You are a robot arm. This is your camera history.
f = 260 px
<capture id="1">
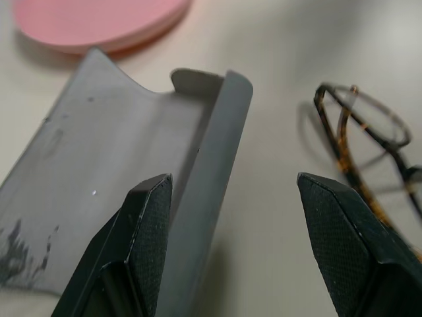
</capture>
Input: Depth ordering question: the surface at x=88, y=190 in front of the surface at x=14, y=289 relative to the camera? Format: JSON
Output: {"estimate": false}
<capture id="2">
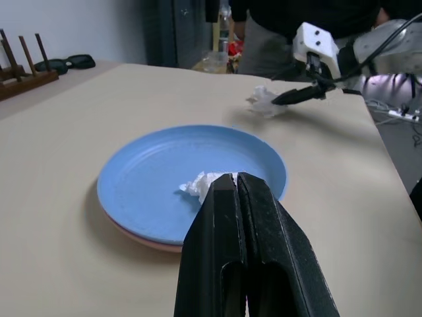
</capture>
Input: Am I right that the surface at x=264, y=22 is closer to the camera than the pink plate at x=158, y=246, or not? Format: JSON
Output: {"estimate": false}
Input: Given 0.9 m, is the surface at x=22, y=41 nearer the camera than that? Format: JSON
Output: {"estimate": true}
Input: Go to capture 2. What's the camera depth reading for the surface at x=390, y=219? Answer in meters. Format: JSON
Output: {"estimate_m": 0.259}
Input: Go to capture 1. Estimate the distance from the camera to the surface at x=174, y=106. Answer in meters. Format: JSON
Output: {"estimate_m": 0.184}
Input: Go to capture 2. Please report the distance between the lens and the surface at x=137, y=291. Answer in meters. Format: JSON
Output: {"estimate_m": 0.191}
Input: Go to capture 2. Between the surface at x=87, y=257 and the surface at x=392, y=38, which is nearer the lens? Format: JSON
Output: {"estimate": "surface at x=87, y=257"}
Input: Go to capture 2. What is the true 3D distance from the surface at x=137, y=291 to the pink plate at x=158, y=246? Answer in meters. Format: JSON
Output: {"estimate_m": 0.036}
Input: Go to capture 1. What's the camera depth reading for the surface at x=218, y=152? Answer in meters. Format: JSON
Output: {"estimate_m": 0.137}
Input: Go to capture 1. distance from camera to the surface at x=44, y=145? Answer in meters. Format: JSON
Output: {"estimate_m": 0.145}
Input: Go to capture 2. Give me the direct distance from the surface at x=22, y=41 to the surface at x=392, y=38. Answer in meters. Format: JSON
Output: {"estimate_m": 0.661}
